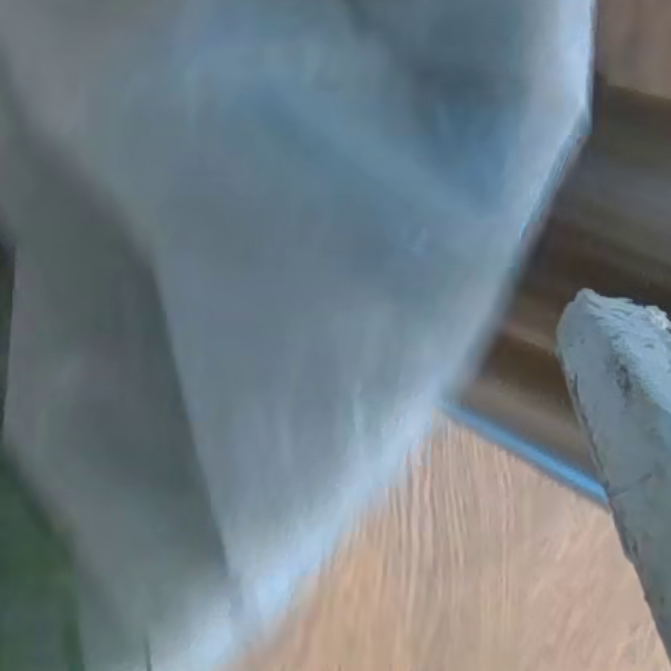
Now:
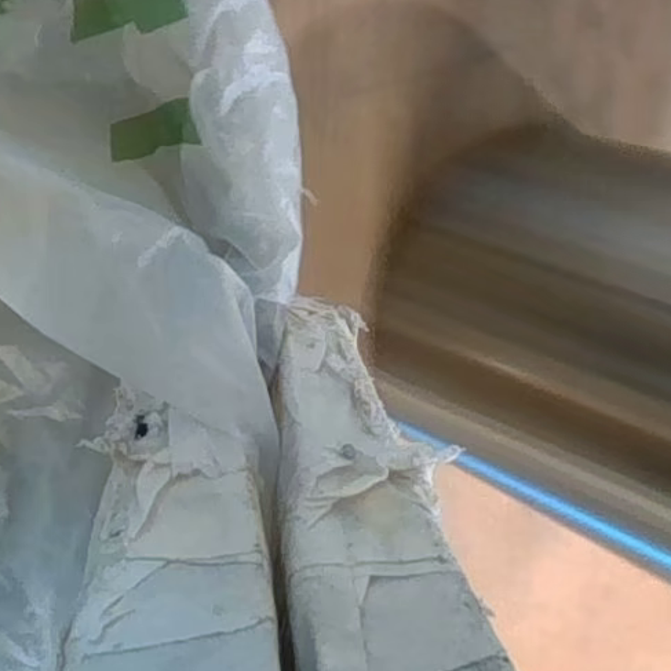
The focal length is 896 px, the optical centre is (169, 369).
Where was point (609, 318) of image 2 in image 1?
[628, 284]
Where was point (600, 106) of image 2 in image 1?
[631, 52]
